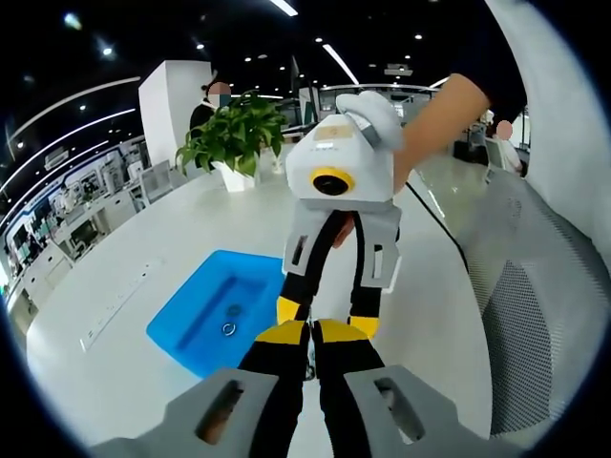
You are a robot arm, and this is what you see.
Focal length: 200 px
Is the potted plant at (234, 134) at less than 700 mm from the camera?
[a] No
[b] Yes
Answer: b
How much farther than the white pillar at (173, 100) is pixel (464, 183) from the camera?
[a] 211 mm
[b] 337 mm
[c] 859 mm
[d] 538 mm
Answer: d
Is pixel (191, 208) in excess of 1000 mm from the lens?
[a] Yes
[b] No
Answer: b
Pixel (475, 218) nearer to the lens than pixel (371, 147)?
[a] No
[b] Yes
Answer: a
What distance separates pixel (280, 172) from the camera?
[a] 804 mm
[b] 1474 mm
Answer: a
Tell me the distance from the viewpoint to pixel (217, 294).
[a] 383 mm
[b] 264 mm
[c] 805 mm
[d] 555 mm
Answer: b
